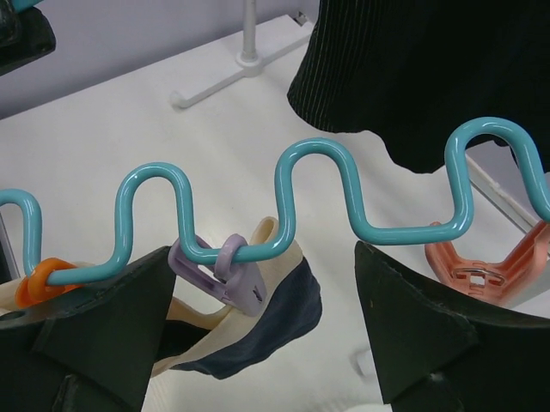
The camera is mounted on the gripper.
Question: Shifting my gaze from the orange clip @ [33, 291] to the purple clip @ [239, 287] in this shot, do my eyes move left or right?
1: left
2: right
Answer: 2

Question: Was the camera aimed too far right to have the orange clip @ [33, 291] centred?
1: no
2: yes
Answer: 2

